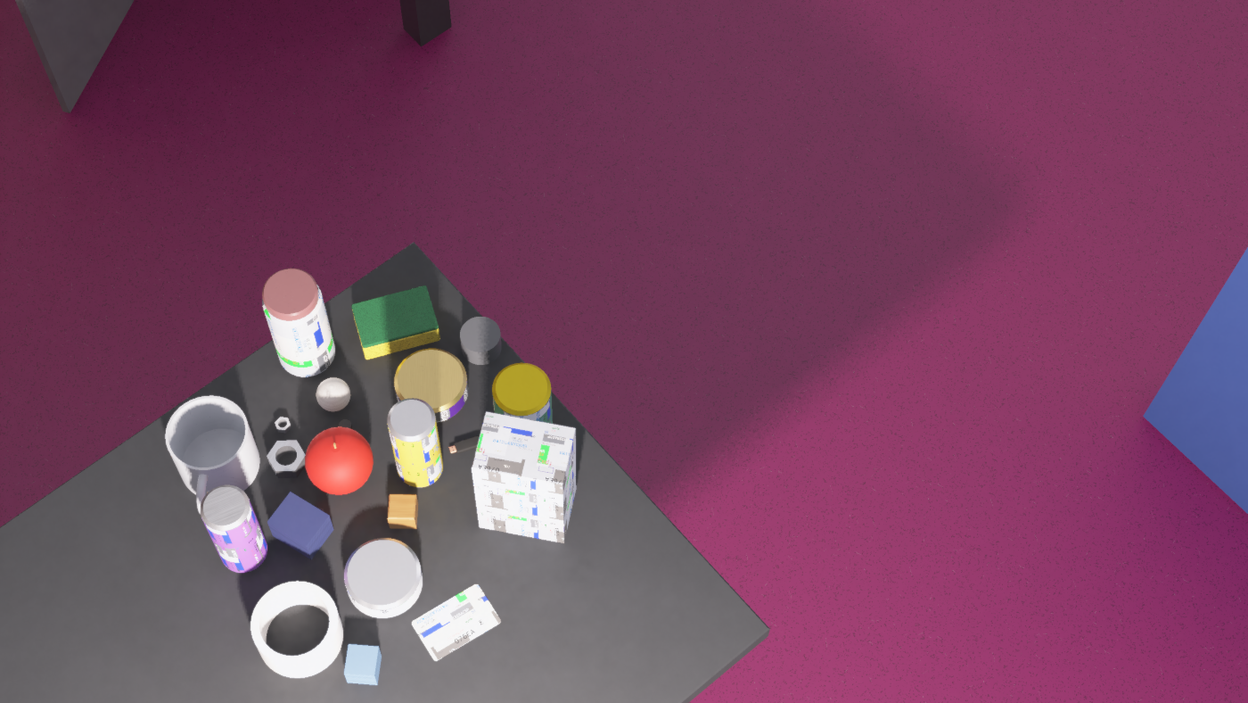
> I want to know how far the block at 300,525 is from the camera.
Roughly 2.07 m from the viewpoint.
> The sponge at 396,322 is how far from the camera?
About 2.20 m from the camera.
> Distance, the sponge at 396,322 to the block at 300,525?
Looks like 0.28 m.
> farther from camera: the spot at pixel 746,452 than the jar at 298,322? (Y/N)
Y
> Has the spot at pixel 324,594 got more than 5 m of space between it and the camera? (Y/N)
N
